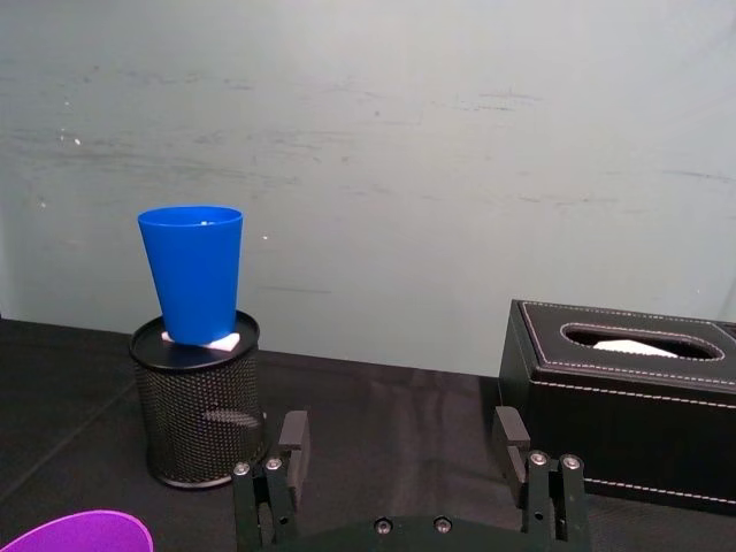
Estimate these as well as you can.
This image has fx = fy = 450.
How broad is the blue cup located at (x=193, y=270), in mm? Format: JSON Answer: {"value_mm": 51}
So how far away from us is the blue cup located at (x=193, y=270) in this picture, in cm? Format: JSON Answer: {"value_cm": 26.7}
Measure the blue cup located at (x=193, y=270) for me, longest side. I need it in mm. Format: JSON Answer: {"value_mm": 95}
